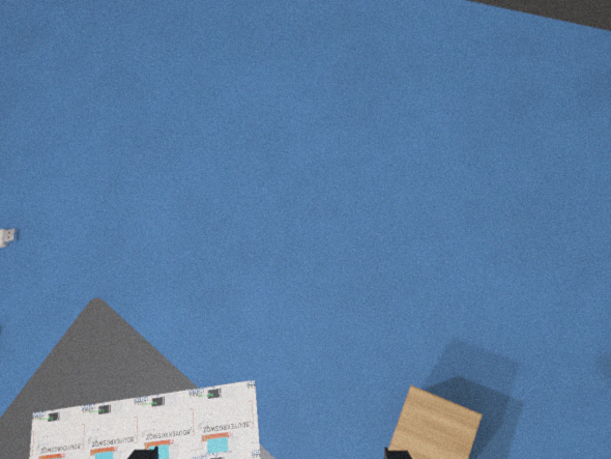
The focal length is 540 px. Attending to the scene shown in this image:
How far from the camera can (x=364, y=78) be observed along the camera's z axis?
49.3 cm

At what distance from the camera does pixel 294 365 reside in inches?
16.71

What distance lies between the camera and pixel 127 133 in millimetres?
553

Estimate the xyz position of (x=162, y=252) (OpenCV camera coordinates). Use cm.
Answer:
(-13.1, 2.1, 49.4)

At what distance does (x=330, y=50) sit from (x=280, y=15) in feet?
0.25

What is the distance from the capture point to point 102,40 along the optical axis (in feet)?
2.00

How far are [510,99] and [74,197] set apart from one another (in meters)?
0.42

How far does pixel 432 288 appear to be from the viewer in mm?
414

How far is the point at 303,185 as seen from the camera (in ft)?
1.56

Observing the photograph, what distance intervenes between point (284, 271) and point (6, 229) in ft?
1.02

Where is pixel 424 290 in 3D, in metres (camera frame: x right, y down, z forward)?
(0.091, 0.047, 0.415)

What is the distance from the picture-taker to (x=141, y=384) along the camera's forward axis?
17.95 inches

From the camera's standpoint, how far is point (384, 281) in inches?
16.77
